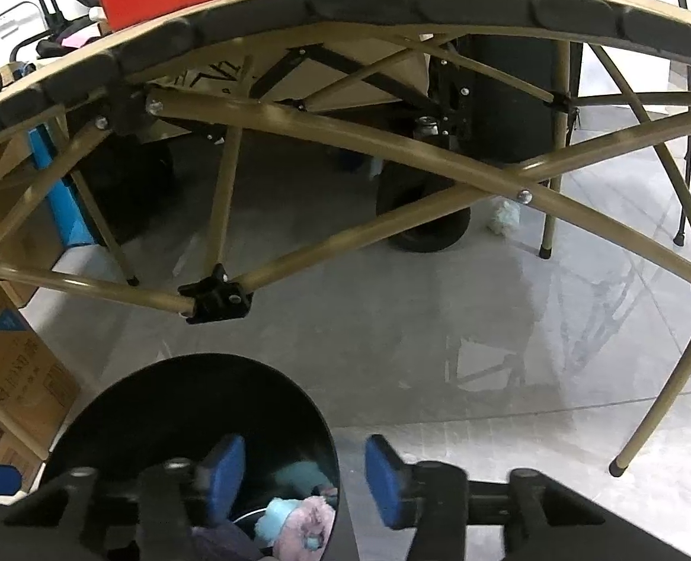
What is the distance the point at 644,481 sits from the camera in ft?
1.413

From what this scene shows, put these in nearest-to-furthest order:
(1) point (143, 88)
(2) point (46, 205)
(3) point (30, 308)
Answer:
(1) point (143, 88)
(3) point (30, 308)
(2) point (46, 205)

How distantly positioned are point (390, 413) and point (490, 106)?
0.589 m

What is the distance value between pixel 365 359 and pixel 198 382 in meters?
0.352

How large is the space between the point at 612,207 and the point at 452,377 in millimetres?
630

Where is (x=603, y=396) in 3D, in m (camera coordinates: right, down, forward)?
(0.374, 0.151, 0.538)

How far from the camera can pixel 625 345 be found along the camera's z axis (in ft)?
1.960

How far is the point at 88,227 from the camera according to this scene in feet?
3.293

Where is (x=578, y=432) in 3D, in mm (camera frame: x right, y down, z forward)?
(317, 190, 504)

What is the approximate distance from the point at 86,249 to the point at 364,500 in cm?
96.1

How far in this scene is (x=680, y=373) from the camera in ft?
1.060

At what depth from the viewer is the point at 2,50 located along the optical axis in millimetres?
991

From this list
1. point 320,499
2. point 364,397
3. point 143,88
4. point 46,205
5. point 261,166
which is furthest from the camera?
point 261,166

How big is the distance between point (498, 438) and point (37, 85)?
0.573m

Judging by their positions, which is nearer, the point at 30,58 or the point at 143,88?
the point at 143,88

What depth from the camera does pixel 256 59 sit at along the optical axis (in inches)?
26.20

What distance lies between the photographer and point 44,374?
0.580 meters

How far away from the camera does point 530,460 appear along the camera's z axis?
0.488 m

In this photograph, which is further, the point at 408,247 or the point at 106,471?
the point at 408,247

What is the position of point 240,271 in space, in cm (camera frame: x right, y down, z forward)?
(-20.5, -1.9, 84.9)

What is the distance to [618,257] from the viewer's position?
0.750 metres

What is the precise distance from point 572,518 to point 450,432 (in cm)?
49.8

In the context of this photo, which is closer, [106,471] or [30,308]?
[106,471]
